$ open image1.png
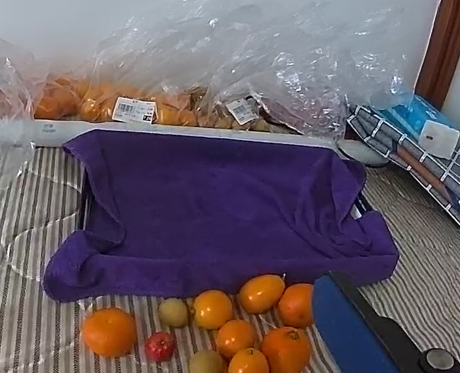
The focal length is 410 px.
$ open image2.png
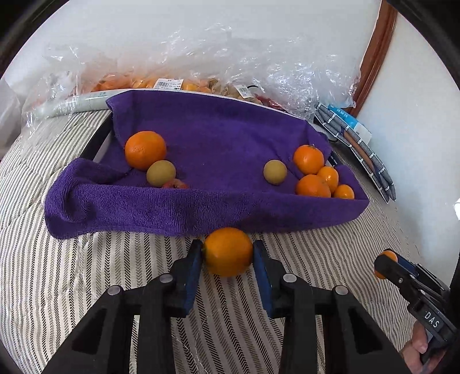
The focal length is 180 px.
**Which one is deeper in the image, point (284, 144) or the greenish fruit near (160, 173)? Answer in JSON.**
{"estimate": "point (284, 144)"}

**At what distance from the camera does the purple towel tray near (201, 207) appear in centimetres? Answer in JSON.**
{"estimate_cm": 11.8}

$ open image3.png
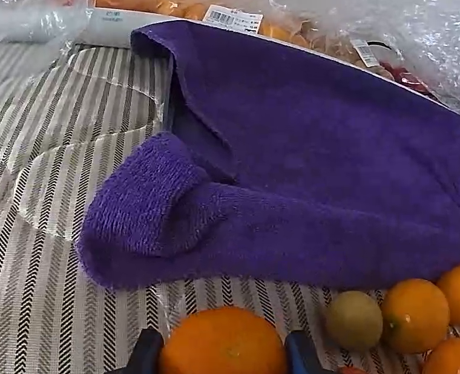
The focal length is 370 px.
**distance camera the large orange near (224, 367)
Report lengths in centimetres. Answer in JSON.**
{"estimate_cm": 9.4}

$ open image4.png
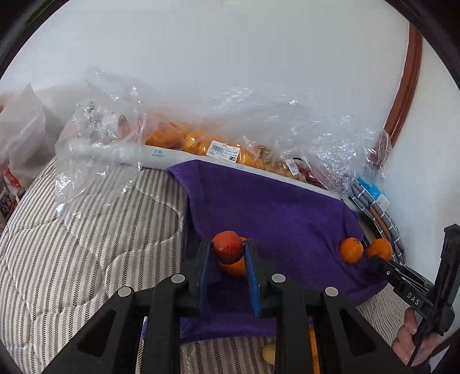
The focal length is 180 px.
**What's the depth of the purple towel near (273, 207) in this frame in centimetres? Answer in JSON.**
{"estimate_cm": 27.6}

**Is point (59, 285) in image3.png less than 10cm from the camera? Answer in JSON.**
{"estimate": false}

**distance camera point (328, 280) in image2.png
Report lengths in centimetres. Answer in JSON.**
{"estimate_cm": 13.7}

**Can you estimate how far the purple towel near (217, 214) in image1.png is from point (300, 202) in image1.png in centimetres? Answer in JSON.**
{"estimate_cm": 10.4}

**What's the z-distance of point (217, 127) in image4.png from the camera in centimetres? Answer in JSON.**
{"estimate_cm": 34.1}

